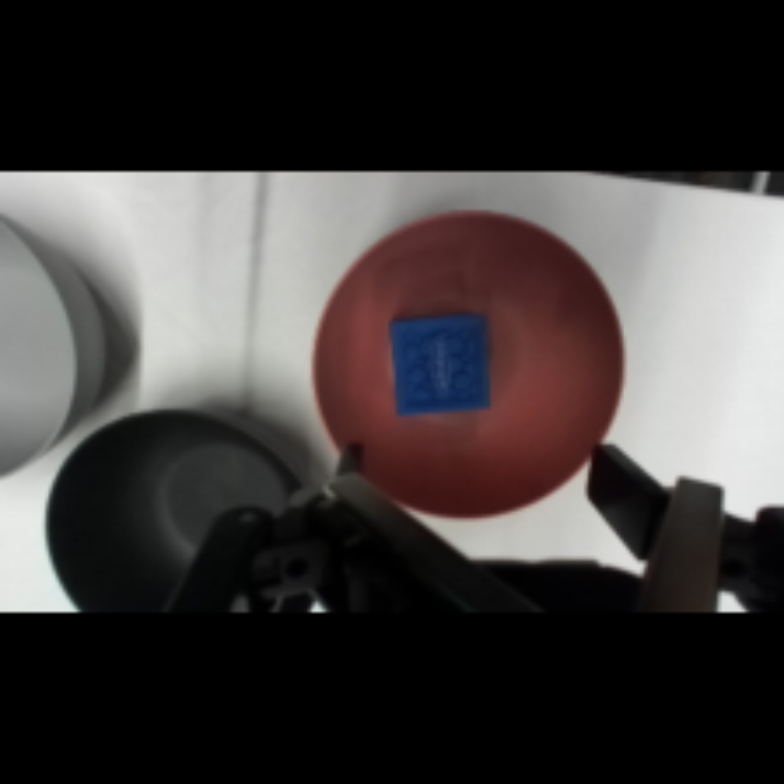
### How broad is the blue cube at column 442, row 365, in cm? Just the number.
6

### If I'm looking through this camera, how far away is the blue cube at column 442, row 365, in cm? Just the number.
27

